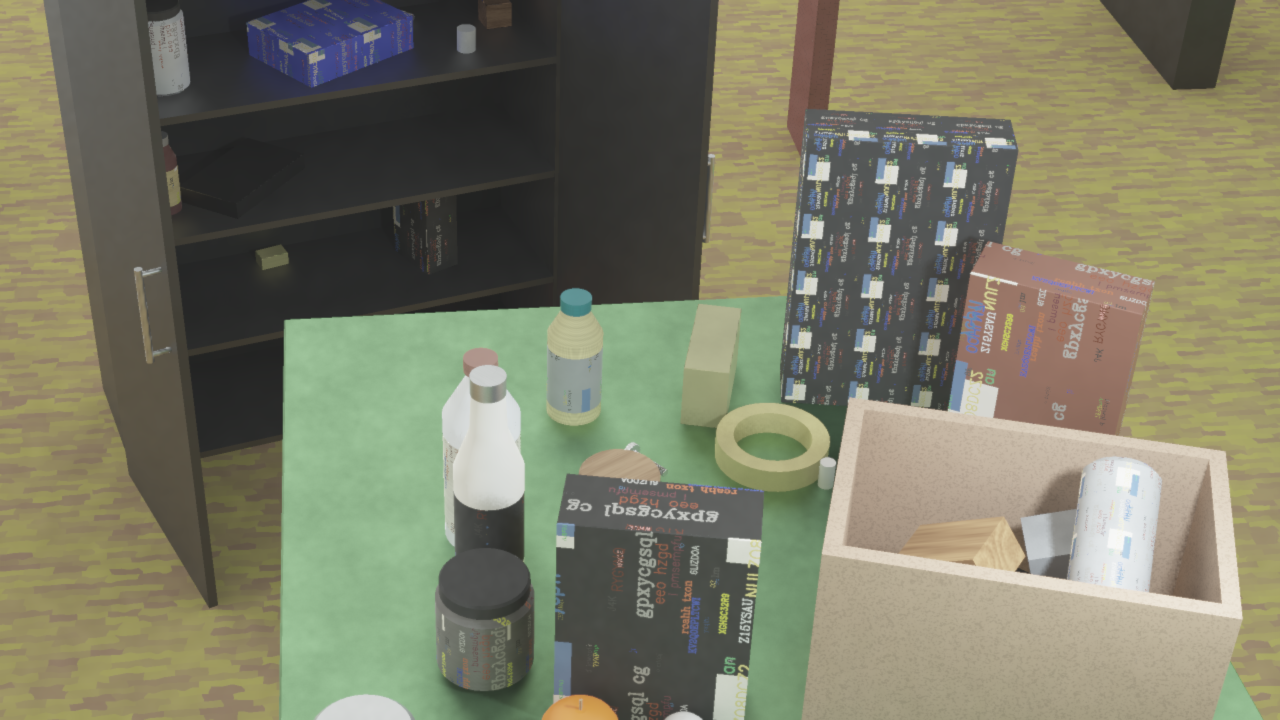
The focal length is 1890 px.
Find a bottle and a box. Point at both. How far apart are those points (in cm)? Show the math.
Bottle: pixel (489, 472), depth ≈ 155.0 cm
Box: pixel (1048, 341), depth ≈ 169.0 cm
Gap in the image plane ≈ 50.2 cm
Depth gap = 169.0 − 155.0 = 14.0 cm
Total distance = √(gap in the image plane² + depth gap²) = √(50.2² + 14.0²) = 52.1 cm
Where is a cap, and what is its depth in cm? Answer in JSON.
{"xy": [826, 473], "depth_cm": 178.0}
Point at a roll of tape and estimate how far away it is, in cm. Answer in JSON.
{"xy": [770, 470], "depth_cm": 177.3}
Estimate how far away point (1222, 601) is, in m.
1.351
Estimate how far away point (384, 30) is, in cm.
290.5
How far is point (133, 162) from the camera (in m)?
2.466
